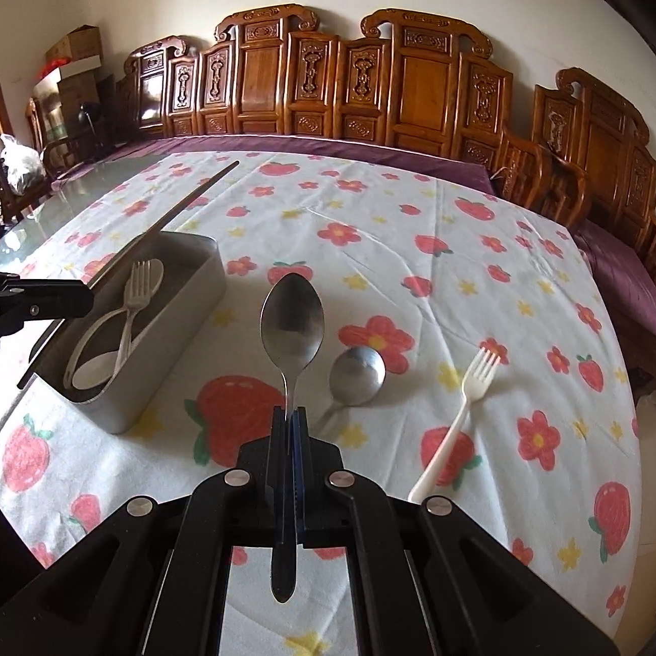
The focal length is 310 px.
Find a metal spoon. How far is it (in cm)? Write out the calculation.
Location: (358, 370)
Endpoints: (329, 387), (371, 399)
Span in pixels = sqrt((371 - 329)^2 + (399 - 387)^2) = 44 px
Actual span: about 3.5 cm
Distance = focal length * actual span / span in pixels = 310 * 3.5 / 44 = 24.7 cm
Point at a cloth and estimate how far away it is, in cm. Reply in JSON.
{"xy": [422, 269], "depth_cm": 33.9}
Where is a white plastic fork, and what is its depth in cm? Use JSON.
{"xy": [479, 377], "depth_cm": 23.6}
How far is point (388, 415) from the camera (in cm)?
23.1
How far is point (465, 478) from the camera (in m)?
0.190
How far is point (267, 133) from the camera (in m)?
1.169
